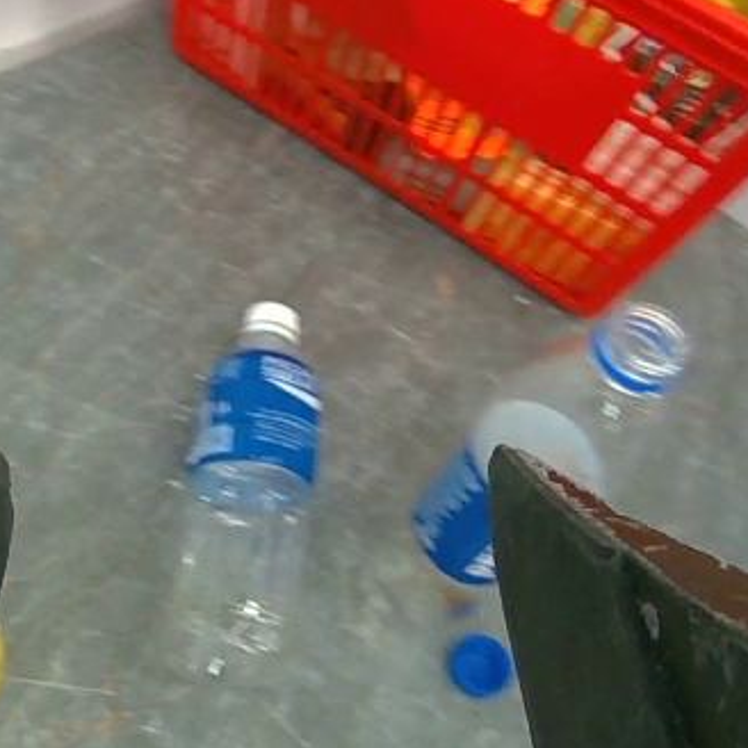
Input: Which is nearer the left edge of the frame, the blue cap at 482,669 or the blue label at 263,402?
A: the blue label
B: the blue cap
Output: A
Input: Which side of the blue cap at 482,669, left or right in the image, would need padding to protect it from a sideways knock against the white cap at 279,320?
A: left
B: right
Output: A
